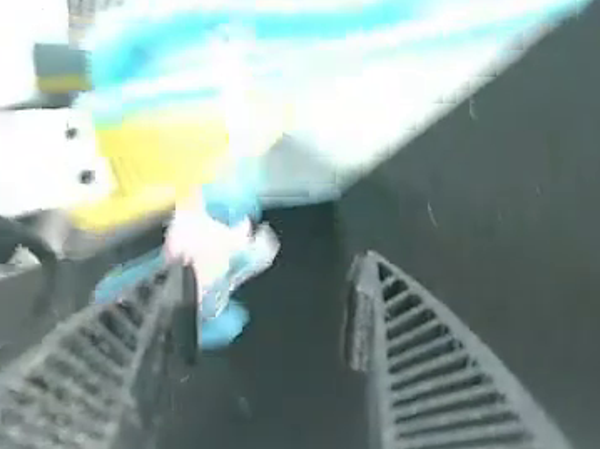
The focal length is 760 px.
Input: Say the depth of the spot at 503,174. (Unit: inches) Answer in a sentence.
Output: Seen from the camera, the spot at 503,174 lies at a depth of 14.9 inches.
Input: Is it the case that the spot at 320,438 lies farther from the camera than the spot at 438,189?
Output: no
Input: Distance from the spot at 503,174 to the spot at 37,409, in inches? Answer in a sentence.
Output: A string stretched from the spot at 37,409 to the spot at 503,174 would measure 12.5 inches.
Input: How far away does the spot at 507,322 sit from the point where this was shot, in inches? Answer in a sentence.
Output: The distance between the lens and the spot at 507,322 is 13.7 inches.
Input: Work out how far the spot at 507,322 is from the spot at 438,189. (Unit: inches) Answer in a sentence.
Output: The distance from the spot at 507,322 to the spot at 438,189 is 2.7 inches.
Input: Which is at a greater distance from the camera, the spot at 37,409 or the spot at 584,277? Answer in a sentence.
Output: Of the spot at 37,409 and the spot at 584,277, the one farther from the camera is the spot at 584,277.
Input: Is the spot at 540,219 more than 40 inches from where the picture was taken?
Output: no
